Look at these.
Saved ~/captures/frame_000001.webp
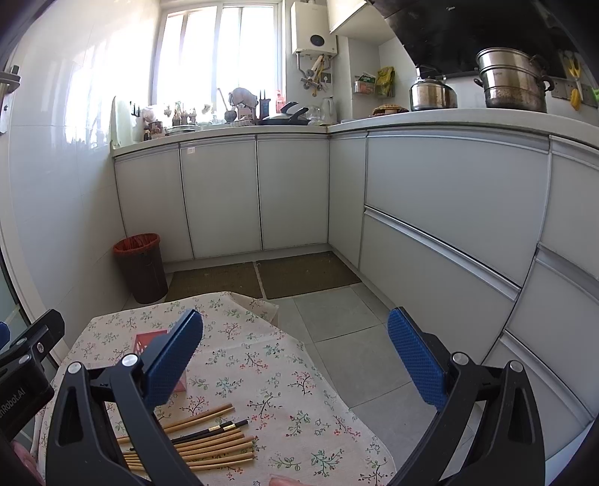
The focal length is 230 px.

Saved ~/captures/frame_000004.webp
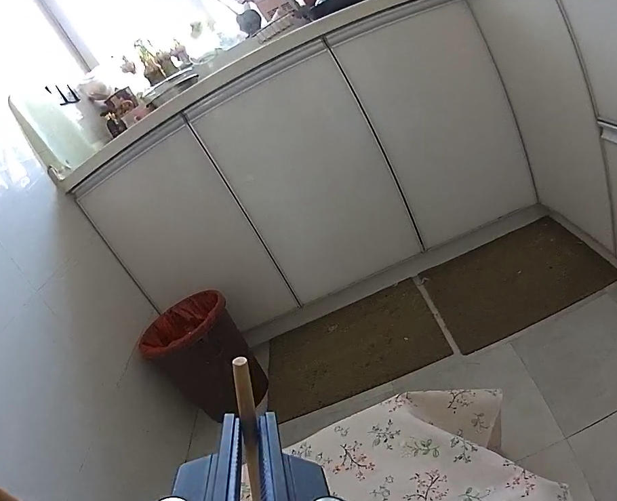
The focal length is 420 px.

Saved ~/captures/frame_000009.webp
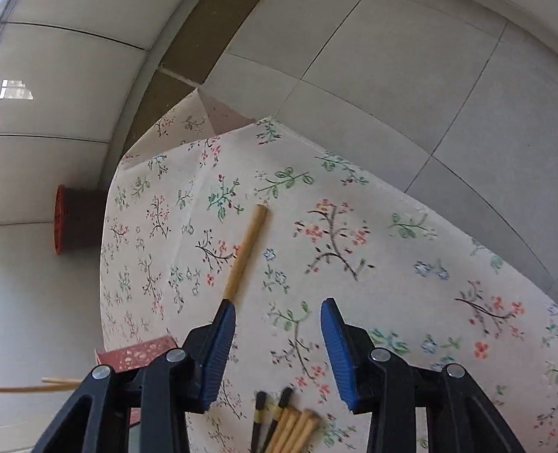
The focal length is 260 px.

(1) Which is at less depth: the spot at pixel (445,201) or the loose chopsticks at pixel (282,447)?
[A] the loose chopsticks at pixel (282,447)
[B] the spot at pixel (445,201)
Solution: [A]
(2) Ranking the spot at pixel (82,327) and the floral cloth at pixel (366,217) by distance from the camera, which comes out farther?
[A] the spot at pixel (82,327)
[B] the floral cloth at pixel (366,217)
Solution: [A]
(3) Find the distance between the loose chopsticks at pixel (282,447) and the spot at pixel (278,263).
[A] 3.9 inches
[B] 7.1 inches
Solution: [B]
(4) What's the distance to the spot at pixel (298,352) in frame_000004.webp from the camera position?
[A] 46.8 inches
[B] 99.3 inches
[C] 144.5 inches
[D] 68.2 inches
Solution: [A]
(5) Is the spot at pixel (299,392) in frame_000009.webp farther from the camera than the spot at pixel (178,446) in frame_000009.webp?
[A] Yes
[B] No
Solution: [A]
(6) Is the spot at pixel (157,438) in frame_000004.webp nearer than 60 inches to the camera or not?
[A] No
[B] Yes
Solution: [B]
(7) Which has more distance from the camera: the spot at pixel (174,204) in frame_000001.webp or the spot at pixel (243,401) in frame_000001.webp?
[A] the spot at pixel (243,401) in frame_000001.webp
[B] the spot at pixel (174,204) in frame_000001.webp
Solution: [B]
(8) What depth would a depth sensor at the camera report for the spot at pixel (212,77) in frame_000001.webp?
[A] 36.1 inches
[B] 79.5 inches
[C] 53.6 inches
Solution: [C]
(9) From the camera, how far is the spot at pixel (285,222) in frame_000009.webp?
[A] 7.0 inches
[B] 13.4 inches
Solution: [A]
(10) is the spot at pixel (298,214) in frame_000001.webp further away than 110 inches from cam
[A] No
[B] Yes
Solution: [A]
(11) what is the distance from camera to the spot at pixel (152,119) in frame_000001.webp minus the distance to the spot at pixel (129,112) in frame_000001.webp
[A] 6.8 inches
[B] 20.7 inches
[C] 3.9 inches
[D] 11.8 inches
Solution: [D]
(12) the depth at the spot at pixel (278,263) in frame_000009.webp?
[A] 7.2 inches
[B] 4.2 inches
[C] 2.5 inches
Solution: [A]
